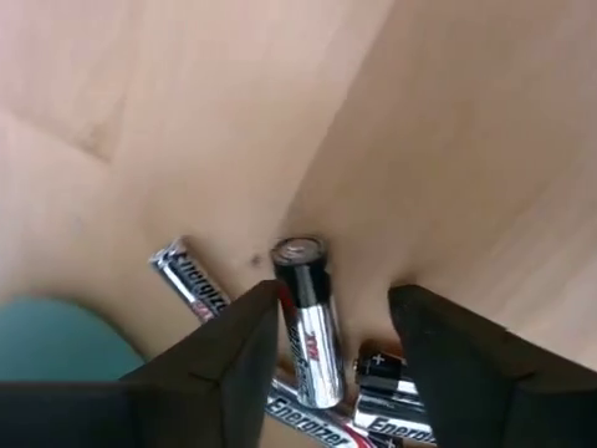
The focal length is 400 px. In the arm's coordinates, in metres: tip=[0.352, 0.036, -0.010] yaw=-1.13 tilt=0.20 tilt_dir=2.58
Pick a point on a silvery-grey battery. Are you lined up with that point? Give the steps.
Silvery-grey battery: at (297, 253)
Going straight down, the gripper lands at: (347, 298)
Gap right in the picture ≈ -0.012 m
Gap up in the picture ≈ 0.020 m
Picture right, in the arm's axes = (cos(yaw), sin(yaw)) = (cos(-1.13), sin(-1.13)) = (0.427, -0.904)
Picture up, in the arm's axes = (-sin(yaw), cos(yaw)) = (0.904, 0.427)
Move = gap right * picture right + gap up * picture up = -0.012 * (0.427, -0.904) + 0.020 * (0.904, 0.427) = (0.013, 0.019) m
New position = tip + move = (0.352, 0.036) + (0.013, 0.019) = (0.365, 0.055) m
Length of the move = sqrt(0.013^2 + 0.019^2) = 0.023 m
Lined up (within 0.02 m)? 0.023 >= 0.02, so no
